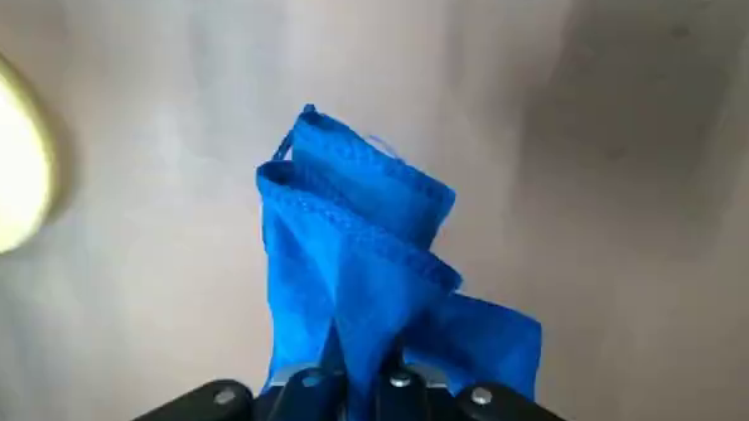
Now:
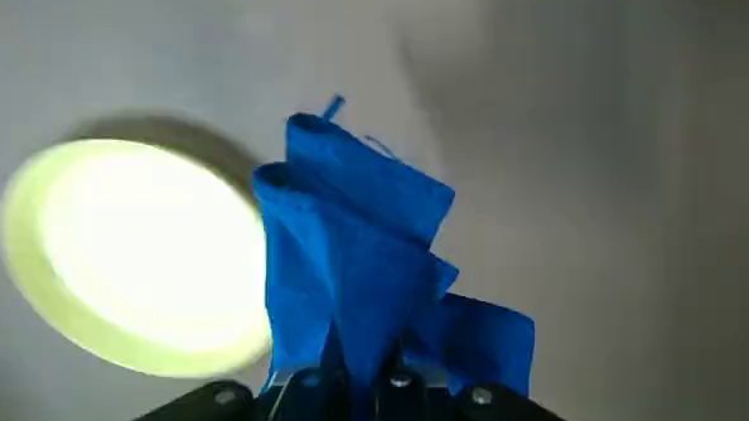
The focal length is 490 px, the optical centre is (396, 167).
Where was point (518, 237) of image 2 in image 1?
hidden
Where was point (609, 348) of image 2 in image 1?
hidden
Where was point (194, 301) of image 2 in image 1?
out of view
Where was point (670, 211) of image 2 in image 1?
hidden
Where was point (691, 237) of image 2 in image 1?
hidden
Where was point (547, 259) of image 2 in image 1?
hidden
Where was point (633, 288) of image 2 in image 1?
hidden
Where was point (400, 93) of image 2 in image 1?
[185, 21]
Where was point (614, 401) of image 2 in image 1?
hidden
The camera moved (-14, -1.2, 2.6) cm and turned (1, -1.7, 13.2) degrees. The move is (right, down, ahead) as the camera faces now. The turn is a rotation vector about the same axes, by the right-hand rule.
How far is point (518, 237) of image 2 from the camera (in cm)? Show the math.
In image 1: hidden, so can't triangulate
Depth ≈ 30.9 cm
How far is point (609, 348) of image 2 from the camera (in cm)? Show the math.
In image 1: hidden, so can't triangulate
Depth ≈ 33.8 cm
